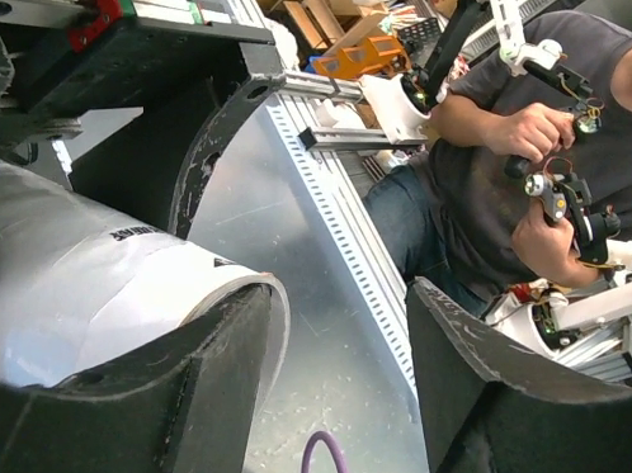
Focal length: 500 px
Prompt: Tell me which way, left or right, the TCP should go for the white tube at pixel (80, 283).
Response: Left.

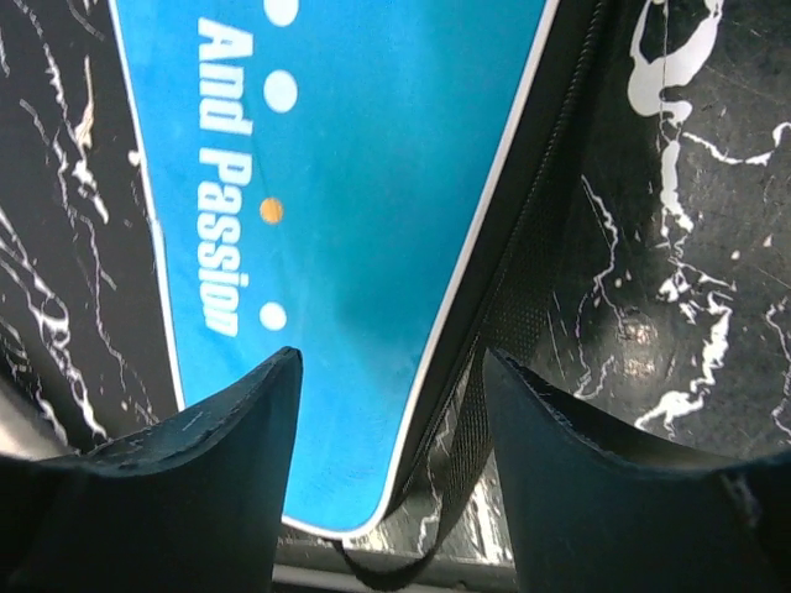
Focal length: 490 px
Prompt: Tell me which way, left or right, the TCP should go for the blue cover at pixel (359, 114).
Response: Left.

